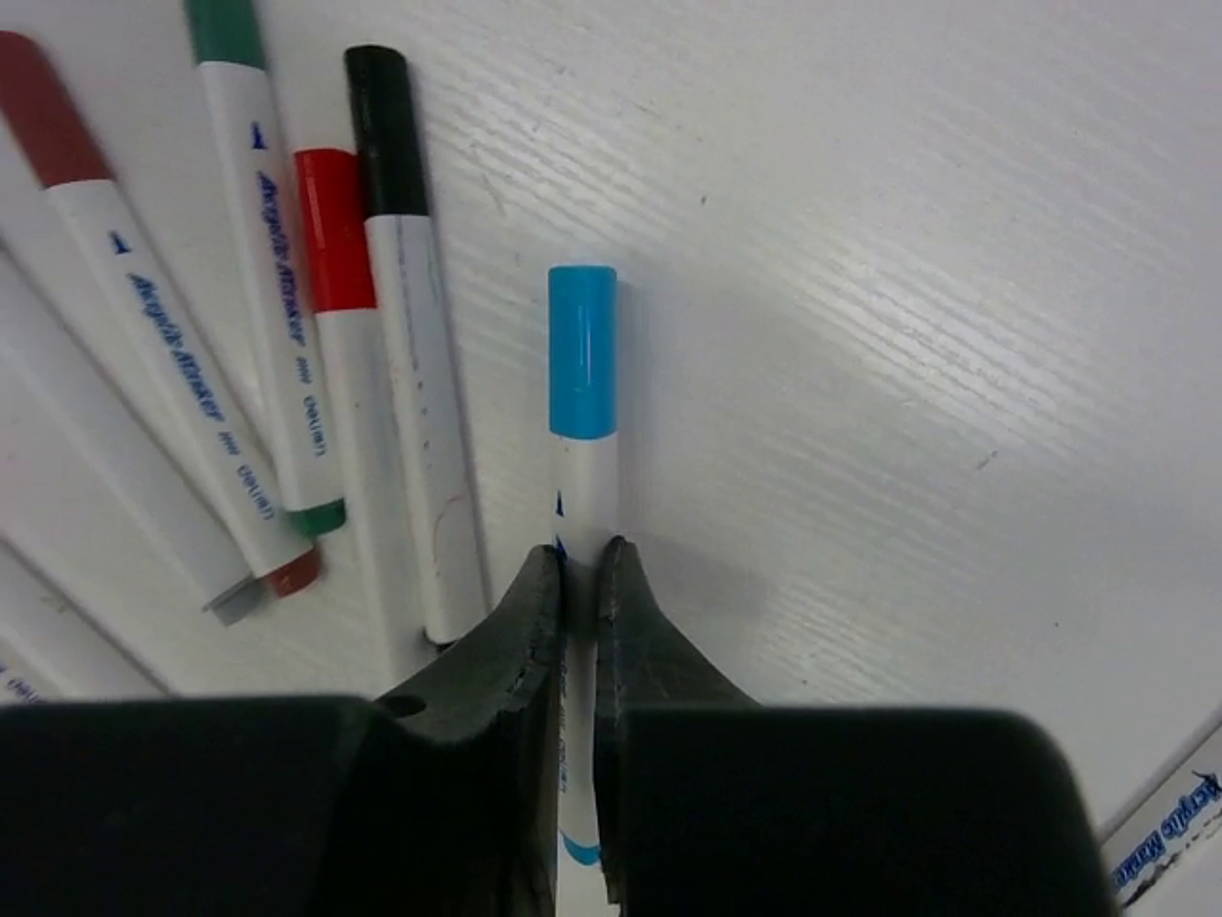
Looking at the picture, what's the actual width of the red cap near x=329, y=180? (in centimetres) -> approximately 1.1 cm
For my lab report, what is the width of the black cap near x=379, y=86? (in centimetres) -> approximately 1.1 cm
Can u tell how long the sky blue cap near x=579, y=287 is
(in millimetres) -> approximately 31 mm
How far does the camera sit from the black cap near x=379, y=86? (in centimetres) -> approximately 14.2 cm
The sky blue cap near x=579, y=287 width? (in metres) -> approximately 0.012 m
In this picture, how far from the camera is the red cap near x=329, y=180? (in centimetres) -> approximately 14.6 cm
